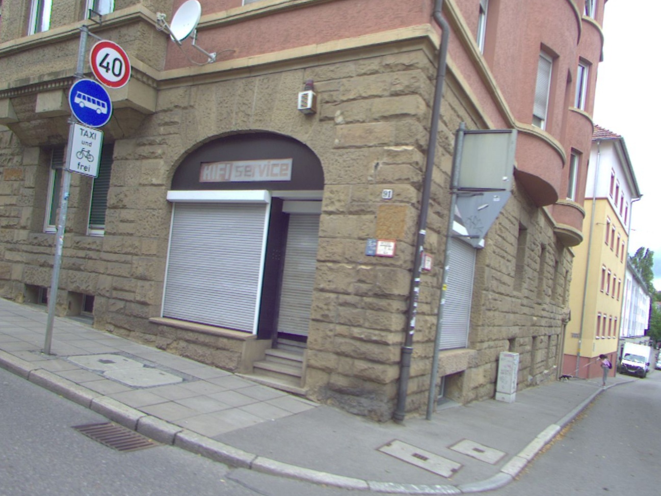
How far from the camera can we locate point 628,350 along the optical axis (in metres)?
51.1

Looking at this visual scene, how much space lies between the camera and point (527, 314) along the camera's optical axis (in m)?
14.6

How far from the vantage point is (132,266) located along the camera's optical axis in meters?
8.71

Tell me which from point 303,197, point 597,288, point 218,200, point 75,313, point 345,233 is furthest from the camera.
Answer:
point 597,288

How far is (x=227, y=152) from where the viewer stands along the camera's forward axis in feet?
26.5

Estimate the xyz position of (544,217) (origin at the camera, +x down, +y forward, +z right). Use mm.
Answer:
(-892, 15792, 6593)

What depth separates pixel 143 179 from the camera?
8799 mm

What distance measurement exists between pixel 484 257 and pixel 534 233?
5.33 metres

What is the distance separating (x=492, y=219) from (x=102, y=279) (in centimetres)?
677

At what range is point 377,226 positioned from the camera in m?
6.46

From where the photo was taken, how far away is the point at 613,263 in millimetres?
35744

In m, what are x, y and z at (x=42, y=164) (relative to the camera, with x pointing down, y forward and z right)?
(-1.66, 10.48, -6.01)

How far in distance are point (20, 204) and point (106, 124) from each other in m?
5.19

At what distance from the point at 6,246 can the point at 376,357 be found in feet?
29.4

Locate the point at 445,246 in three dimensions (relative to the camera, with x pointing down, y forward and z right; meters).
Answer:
(-0.01, 7.45, 1.68)

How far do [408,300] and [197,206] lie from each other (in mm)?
4004

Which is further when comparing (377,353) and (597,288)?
(597,288)

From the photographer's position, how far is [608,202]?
31.5 metres

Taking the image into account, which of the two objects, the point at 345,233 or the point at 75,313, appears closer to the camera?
the point at 345,233

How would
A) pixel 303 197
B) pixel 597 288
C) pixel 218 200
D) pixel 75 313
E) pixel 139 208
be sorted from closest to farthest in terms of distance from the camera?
pixel 303 197 < pixel 218 200 < pixel 139 208 < pixel 75 313 < pixel 597 288

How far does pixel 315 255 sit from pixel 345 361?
73.9 inches

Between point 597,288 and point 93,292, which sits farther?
point 597,288

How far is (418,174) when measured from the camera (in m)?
6.33
